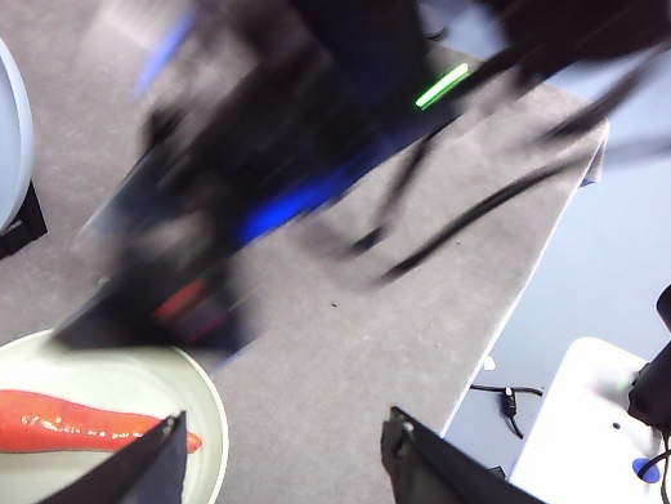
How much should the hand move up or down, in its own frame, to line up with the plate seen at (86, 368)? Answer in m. The up/down move of the end effector in its own frame that lines it up with the plate seen at (86, 368) is 0.121 meters down.
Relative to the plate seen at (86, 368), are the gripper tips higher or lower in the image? In the image, the gripper tips appear lower than the plate seen at (86, 368).
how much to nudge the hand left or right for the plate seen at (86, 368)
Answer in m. Roughly 0.149 meters left for the plate seen at (86, 368).
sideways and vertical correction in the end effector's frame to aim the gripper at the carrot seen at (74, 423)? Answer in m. The in-plane displacement from the gripper axis to the carrot seen at (74, 423) amounts to 0.144 meters left and 0.138 meters down.
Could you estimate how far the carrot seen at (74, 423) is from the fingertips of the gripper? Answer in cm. About 31.0 centimeters from the carrot seen at (74, 423).
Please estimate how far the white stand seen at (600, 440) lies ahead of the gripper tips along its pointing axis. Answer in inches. Around 10.4 inches to go.
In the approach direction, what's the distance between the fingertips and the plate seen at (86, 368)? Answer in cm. Around 28.6 centimeters forward.
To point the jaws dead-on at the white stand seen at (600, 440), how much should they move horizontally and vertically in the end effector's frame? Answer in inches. The in-plane displacement from the gripper axis to the white stand seen at (600, 440) amounts to 9.0 inches right and 6.6 inches down.
